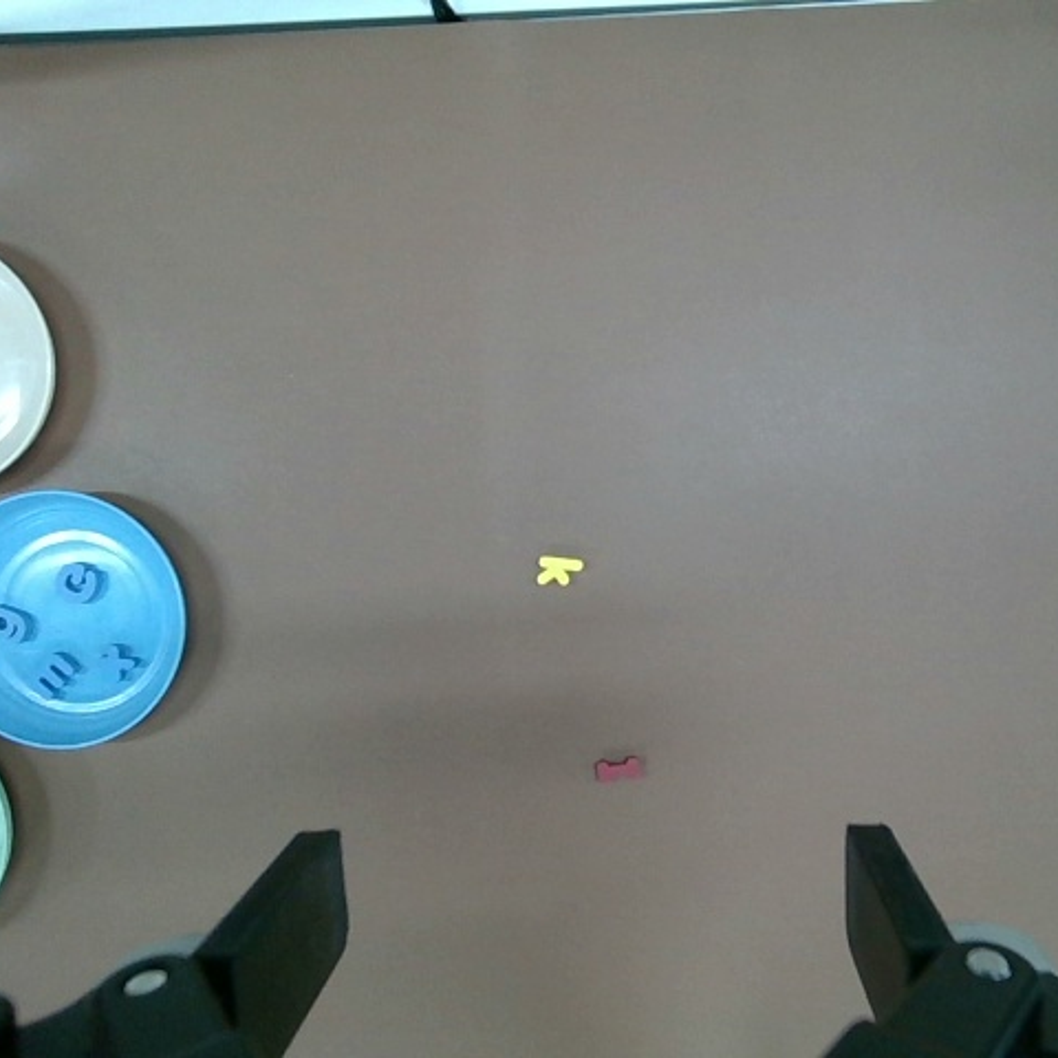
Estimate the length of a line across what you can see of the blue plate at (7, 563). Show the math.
Real size: about 19.6 cm
Edges: (63, 492), (63, 748)
Apparent size = 748 - 492 = 256 px
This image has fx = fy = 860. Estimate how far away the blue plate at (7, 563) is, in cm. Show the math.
Depth = focal length * real size / apparent size = 860 * 19.6 / 256 = 65.8 cm
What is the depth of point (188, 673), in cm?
66.9
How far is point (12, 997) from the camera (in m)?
0.69
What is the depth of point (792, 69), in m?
0.64
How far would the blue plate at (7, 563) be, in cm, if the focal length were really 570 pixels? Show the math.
Depth = focal length * real size / apparent size = 570 * 19.6 / 256 = 43.6 cm
